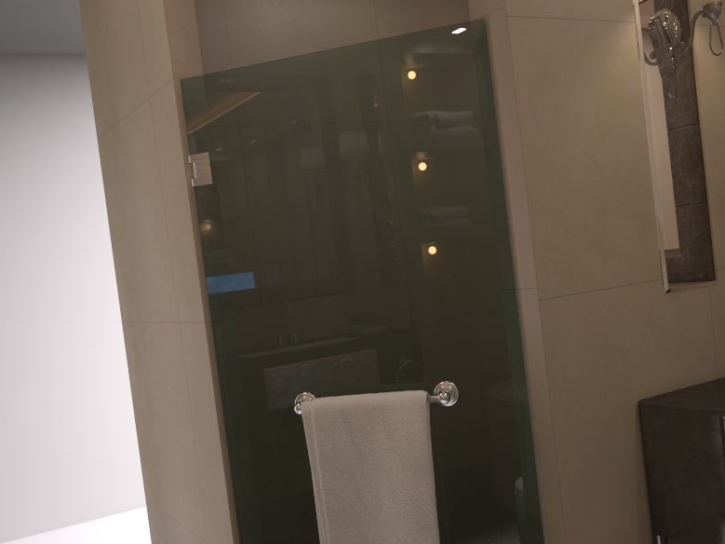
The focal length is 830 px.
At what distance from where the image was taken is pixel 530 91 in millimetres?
1911

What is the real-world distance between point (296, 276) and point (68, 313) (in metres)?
1.50

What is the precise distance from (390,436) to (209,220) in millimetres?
3533

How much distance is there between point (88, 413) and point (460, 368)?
2.24 m

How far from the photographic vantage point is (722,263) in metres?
2.24

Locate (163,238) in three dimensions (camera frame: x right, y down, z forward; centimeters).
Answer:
(-57, -10, 233)

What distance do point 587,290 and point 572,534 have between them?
57 cm

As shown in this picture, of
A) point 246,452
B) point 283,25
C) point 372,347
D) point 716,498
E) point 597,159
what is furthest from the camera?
point 372,347

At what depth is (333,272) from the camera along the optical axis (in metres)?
5.40

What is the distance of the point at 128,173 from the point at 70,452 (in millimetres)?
2579

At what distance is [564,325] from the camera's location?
1.93 meters

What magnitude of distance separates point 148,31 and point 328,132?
334 centimetres

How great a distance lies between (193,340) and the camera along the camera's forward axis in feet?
7.28

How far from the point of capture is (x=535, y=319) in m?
1.91

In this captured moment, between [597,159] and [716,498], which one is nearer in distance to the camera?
[716,498]

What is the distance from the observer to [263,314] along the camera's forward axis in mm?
5419

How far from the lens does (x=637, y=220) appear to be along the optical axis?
2076mm

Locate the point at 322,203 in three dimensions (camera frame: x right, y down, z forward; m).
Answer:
(-0.27, -0.45, 5.49)

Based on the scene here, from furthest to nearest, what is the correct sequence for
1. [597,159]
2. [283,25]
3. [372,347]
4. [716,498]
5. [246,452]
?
[372,347]
[246,452]
[283,25]
[597,159]
[716,498]

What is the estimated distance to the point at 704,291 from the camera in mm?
2195

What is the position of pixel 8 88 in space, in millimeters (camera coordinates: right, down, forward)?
(-1949, -1009, 4492)

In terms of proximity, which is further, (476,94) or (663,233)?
(476,94)

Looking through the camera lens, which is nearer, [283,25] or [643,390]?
[643,390]
